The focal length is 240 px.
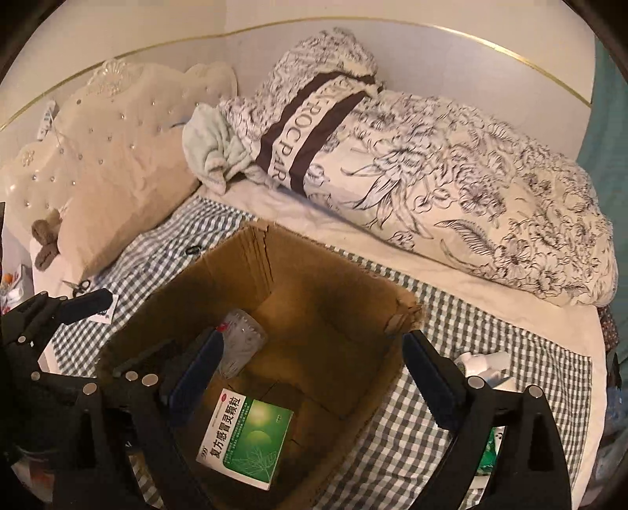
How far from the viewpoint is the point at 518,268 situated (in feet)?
1.144

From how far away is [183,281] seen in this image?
23.8 centimetres

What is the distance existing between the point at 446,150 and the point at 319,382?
47.4cm

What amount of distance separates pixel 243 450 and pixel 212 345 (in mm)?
158

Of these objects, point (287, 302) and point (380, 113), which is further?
point (380, 113)

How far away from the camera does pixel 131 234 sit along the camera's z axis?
42.7 centimetres

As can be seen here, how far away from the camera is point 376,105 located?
1.468 ft

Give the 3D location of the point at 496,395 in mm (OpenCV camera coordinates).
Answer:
(62, 45, 56)

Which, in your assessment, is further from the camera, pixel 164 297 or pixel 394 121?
pixel 394 121

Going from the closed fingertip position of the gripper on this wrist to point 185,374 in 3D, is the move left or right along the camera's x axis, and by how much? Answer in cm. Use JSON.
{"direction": "left", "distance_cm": 4.7}

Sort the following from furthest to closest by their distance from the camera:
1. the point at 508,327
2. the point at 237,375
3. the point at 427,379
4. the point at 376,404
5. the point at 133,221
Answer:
1. the point at 133,221
2. the point at 508,327
3. the point at 237,375
4. the point at 376,404
5. the point at 427,379

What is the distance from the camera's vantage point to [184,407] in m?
0.065

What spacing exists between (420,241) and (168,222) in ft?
1.861

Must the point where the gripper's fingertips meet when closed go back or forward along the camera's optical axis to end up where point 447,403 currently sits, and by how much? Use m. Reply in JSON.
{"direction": "back", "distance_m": 0.065}

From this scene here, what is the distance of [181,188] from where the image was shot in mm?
554

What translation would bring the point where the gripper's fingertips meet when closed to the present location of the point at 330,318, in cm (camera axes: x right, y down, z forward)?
(2.2, 3.9, 19.8)

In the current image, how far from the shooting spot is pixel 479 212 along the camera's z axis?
0.364m

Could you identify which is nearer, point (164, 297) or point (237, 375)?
point (164, 297)

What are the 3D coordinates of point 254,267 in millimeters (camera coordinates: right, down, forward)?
(-81, 5, 325)

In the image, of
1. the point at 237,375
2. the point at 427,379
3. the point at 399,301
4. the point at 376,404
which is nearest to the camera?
the point at 427,379

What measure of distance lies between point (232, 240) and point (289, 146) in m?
0.267

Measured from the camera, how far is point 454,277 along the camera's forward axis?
42.0 cm

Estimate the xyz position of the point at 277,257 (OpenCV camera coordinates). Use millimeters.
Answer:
(-47, -8, 316)

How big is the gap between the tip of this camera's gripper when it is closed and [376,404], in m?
0.082

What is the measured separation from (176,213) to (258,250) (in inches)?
14.80

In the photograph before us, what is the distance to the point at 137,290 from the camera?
37.9 cm

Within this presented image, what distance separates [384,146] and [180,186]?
1.659 ft
